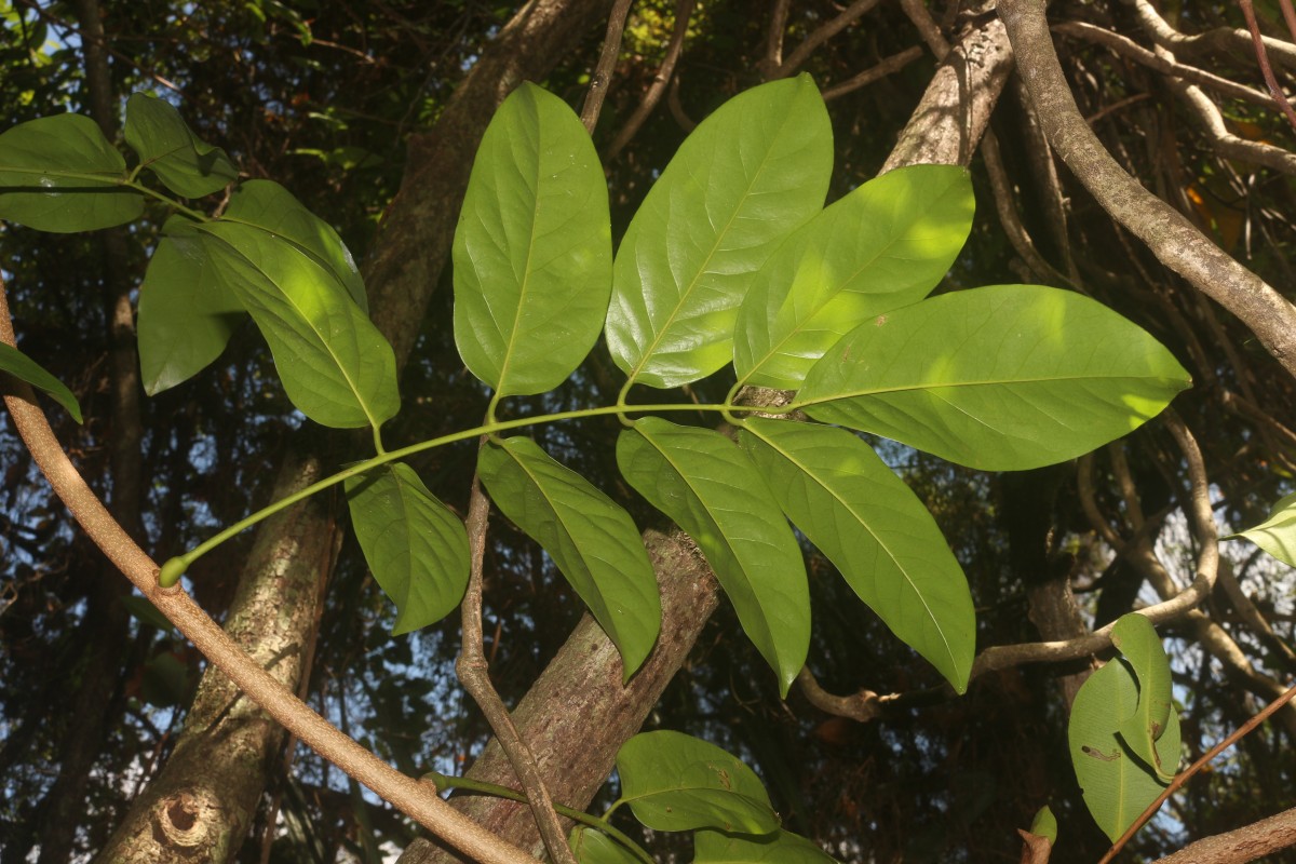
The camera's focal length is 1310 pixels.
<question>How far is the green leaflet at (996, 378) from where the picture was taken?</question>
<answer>31.8 centimetres</answer>
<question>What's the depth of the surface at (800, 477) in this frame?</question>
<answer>34.6 centimetres</answer>
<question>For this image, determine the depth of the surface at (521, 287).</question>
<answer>34.7 centimetres</answer>
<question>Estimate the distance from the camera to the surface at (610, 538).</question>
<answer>36.2 centimetres</answer>
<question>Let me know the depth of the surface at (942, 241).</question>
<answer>33.7 centimetres</answer>
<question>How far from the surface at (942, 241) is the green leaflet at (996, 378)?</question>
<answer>4.2 centimetres</answer>
